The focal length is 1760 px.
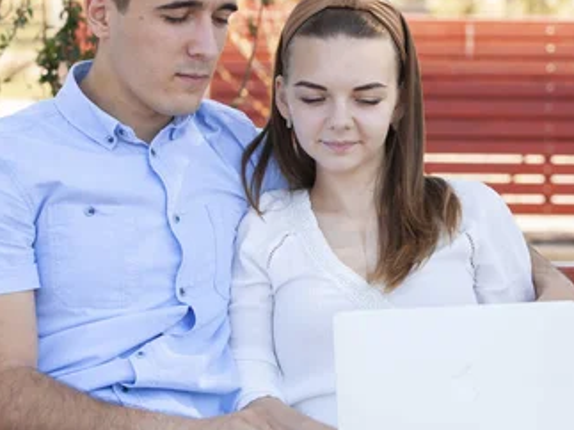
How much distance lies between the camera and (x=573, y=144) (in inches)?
364

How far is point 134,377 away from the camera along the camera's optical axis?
329cm

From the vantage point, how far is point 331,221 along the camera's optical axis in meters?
3.47

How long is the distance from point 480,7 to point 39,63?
84.1 feet

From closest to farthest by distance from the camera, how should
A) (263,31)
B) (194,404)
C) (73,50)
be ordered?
1. (194,404)
2. (73,50)
3. (263,31)

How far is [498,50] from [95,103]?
598 centimetres

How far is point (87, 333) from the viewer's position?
3.30 meters

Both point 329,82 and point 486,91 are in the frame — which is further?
point 486,91

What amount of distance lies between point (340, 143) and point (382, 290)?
0.29 meters

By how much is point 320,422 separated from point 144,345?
0.36 m

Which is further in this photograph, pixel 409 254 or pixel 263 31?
pixel 263 31

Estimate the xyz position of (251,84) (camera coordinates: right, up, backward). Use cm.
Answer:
(-18, 65, -877)

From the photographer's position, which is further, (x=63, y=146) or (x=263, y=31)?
(x=263, y=31)

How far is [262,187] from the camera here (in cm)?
353

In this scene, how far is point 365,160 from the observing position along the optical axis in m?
3.46

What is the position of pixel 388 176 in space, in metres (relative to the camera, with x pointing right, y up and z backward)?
(0.20, 0.08, -3.51)

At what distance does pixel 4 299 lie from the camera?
3175 millimetres

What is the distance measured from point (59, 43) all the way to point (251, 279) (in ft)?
7.05

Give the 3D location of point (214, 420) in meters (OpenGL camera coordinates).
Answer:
(-0.13, -0.36, -3.11)

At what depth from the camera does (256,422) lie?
10.1ft

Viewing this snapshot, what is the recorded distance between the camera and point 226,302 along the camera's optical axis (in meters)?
3.39

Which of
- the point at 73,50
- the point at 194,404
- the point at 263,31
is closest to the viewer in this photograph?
the point at 194,404

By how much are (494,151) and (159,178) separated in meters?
6.02
